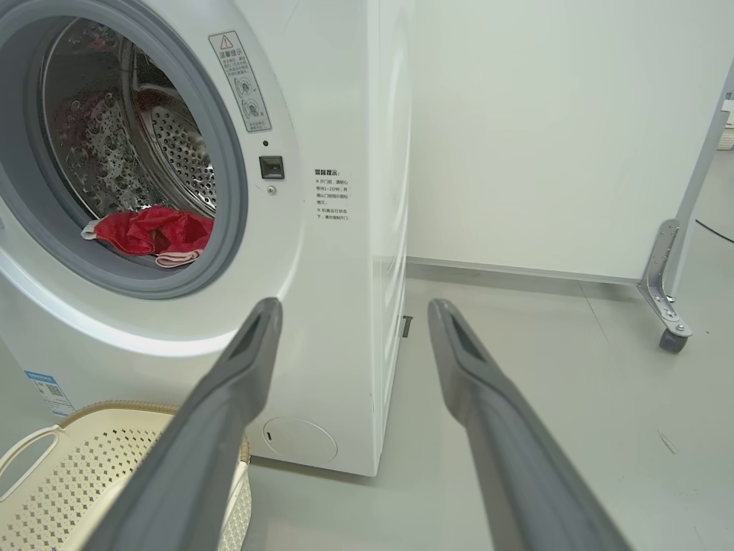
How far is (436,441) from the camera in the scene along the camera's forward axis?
2.024ft

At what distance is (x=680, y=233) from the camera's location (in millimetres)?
852

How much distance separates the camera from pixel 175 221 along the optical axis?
0.553 meters

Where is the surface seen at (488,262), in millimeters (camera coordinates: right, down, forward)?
(300, -35, 968)

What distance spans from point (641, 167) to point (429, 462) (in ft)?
2.334

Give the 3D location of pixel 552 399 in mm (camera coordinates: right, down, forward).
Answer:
(339, 227, 702)

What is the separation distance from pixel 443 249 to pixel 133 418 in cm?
75.4

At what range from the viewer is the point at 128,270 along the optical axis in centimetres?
46.1

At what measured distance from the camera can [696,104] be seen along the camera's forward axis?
0.724m

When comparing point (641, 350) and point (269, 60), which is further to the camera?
point (641, 350)

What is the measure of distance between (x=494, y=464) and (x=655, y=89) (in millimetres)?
904

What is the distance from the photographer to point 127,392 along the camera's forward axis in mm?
522

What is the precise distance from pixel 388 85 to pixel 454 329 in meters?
0.316

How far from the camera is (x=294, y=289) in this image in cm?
38.6

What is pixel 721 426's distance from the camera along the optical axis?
2.116ft

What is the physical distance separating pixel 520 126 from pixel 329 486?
75.9 centimetres

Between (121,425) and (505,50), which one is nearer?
(121,425)

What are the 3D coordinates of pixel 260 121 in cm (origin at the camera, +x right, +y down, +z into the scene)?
(-9.3, -13.4, 32.9)

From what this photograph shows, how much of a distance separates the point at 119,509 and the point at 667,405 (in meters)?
0.884

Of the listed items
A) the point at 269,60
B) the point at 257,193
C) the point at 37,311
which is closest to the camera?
the point at 269,60

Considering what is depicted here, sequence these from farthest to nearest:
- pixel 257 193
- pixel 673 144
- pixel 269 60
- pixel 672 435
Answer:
pixel 673 144 > pixel 672 435 > pixel 257 193 > pixel 269 60

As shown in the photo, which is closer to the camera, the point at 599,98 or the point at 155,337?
the point at 155,337

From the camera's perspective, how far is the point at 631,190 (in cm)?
82.3
